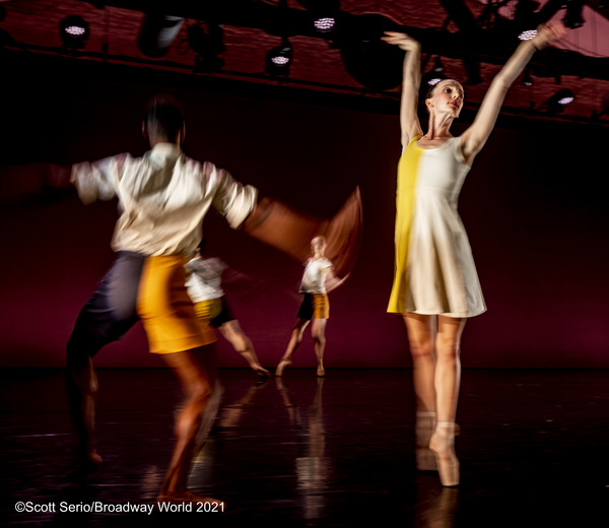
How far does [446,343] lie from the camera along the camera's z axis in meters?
2.31

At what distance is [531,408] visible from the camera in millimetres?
4703

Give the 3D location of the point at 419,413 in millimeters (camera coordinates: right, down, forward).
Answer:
(452, 587, 2482)

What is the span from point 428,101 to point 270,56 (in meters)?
6.14

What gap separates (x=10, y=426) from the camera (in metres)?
3.53

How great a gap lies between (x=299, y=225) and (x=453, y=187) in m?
0.64

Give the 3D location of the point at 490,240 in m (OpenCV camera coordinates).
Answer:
(2.85, -0.36, 9.69)

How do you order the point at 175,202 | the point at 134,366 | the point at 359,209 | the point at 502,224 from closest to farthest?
the point at 175,202, the point at 359,209, the point at 134,366, the point at 502,224

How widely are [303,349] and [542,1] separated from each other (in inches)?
228

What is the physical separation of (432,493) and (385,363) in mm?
7115

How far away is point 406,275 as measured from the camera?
2404 mm

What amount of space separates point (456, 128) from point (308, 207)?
2684mm

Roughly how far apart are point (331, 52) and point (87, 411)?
25.3ft

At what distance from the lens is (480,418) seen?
13.4ft

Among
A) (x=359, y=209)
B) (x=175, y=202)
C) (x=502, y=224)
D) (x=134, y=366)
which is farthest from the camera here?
(x=502, y=224)

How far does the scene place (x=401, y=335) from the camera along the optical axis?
922 cm

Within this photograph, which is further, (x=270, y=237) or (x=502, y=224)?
(x=502, y=224)

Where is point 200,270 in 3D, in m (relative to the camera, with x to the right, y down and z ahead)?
(-0.89, 0.06, 5.41)

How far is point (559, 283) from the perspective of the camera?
9.98m

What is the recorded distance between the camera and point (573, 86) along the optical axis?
10.2 meters

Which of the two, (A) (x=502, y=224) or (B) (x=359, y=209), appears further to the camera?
(A) (x=502, y=224)

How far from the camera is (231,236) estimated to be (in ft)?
28.1

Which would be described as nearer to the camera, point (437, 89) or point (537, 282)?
point (437, 89)
